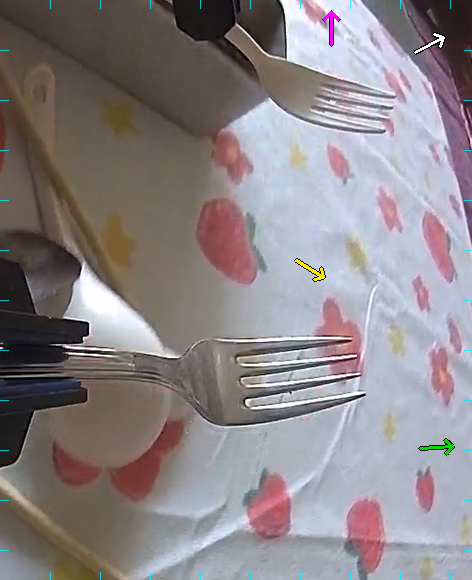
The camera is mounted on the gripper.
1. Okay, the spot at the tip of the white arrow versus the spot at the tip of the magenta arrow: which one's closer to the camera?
spot at the tip of the magenta arrow
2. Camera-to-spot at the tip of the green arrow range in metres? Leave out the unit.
0.452
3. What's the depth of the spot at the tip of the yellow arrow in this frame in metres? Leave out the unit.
0.366
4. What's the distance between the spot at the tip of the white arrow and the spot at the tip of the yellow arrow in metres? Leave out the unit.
1.808
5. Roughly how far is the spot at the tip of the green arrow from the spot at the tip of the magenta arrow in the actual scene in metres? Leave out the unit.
0.481
